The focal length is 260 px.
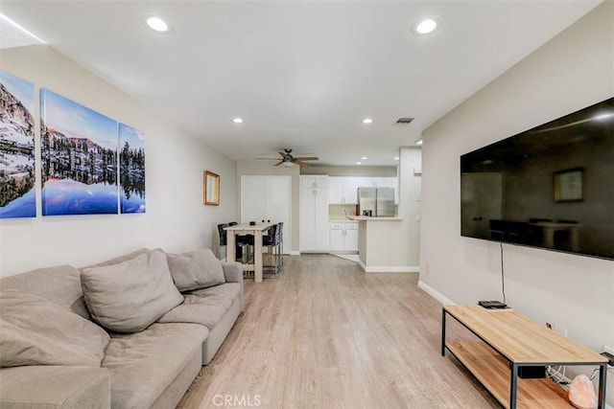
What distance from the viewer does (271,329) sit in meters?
2.75

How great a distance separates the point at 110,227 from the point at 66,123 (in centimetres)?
98

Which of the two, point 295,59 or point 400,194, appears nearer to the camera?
point 295,59

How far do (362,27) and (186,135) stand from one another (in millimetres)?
3353

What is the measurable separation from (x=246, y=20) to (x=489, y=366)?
298 centimetres

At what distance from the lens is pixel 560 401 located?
5.06 ft

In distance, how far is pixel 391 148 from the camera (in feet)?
17.3

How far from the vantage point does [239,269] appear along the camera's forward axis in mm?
3084

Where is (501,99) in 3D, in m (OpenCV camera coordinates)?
(1.80, -0.98, 2.39)

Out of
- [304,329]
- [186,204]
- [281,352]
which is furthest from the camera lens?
[186,204]

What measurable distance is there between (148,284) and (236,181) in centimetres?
510

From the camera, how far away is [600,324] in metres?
1.58

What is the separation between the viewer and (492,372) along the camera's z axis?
1860 mm

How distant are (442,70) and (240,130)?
287 centimetres

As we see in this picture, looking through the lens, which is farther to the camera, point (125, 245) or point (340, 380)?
point (125, 245)

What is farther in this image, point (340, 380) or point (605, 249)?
point (340, 380)

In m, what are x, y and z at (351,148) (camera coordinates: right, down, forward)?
(0.93, -1.15, 5.36)

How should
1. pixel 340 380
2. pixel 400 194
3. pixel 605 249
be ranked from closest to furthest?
pixel 605 249
pixel 340 380
pixel 400 194

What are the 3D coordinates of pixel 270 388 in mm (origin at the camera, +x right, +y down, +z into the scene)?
(-267, 1333, 1871)

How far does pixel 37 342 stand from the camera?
1.21m

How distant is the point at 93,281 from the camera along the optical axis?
173 centimetres

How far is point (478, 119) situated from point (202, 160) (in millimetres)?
4299

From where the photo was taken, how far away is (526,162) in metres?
1.92
